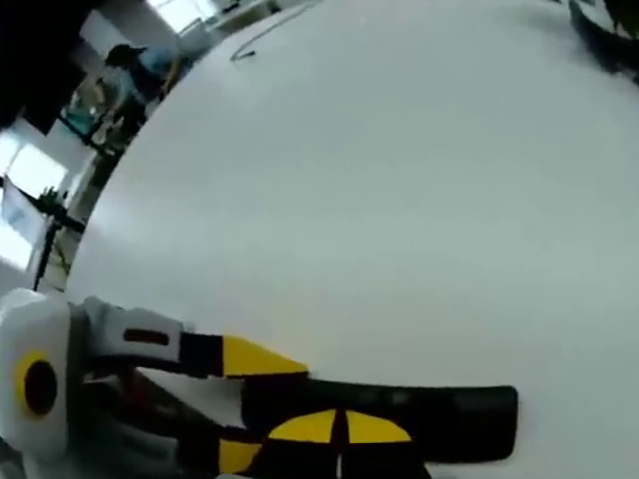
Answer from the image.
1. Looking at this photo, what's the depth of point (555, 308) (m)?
Approx. 0.102 m.
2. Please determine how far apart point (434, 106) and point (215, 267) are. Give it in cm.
Approx. 23.6 cm.
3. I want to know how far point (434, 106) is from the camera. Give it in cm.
Approx. 20.4 cm.
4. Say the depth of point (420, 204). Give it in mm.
Approx. 167 mm.
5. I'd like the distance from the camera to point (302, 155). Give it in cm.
Approx. 23.9 cm.
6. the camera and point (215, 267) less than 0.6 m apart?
Yes.
